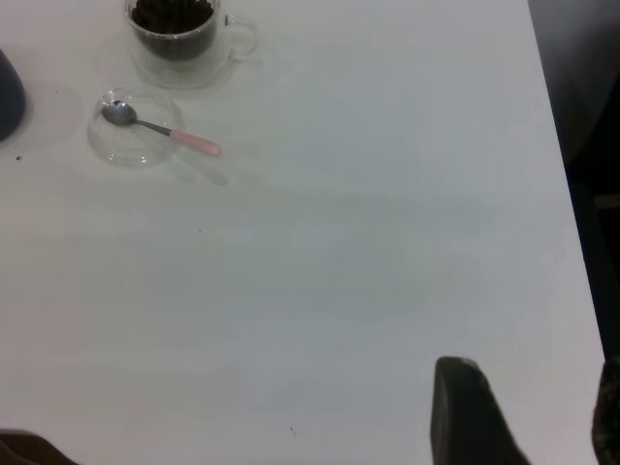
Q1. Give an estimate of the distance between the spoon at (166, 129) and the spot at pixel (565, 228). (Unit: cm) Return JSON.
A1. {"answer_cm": 37.1}

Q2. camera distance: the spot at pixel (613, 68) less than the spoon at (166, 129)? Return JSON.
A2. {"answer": false}

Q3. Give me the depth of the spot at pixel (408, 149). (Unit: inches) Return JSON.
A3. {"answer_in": 21.9}

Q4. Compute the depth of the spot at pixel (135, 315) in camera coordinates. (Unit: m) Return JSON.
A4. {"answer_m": 0.467}

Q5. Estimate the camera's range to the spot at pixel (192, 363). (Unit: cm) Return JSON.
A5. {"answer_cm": 45.2}

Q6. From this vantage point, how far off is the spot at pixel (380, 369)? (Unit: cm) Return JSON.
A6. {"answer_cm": 45.9}

